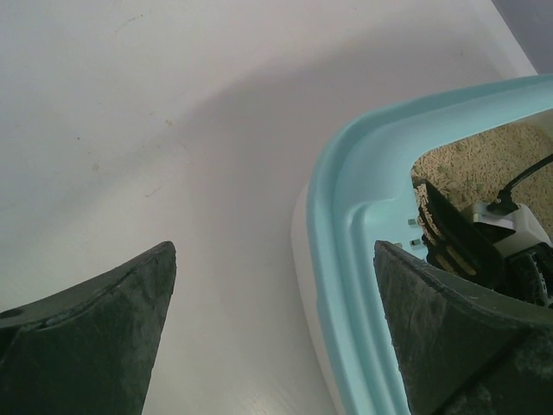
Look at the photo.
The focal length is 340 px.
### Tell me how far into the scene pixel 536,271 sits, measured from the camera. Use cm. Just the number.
28.9

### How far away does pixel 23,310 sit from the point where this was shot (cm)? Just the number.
7.8

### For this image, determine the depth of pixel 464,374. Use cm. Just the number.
7.7

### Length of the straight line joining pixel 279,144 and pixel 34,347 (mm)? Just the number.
250

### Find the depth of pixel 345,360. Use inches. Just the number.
7.3

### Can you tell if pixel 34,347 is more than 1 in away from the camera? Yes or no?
yes

